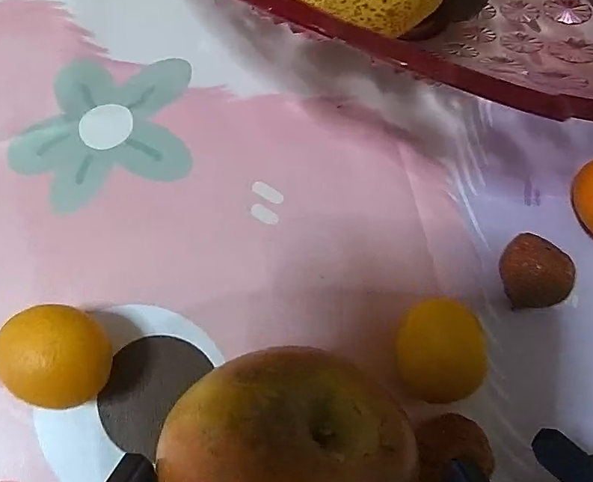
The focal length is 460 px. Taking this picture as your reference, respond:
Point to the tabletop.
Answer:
(220,172)

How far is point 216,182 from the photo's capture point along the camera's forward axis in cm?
16.3

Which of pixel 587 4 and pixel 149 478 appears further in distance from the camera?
pixel 587 4

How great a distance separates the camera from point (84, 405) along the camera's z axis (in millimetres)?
127

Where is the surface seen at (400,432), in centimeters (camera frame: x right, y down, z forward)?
(2.5, 4.4, 9.9)

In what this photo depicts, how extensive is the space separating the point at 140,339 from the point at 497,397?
135 mm

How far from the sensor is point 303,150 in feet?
0.58

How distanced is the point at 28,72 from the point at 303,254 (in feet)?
0.46

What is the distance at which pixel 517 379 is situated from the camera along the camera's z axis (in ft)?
0.55

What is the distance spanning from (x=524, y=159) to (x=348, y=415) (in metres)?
0.17

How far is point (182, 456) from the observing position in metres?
0.09

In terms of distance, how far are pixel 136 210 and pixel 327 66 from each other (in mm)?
105

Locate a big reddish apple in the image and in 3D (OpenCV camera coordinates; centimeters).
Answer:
(287,464), at (-0.2, 4.5, 8.5)

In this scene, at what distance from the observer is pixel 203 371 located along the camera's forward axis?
14.0 centimetres

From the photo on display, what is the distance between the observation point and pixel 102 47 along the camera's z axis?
174 mm

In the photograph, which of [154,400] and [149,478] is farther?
[154,400]

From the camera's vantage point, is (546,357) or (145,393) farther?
(546,357)

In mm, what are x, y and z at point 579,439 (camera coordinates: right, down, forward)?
(130, 82, 166)

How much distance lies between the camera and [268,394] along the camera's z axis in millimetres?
95
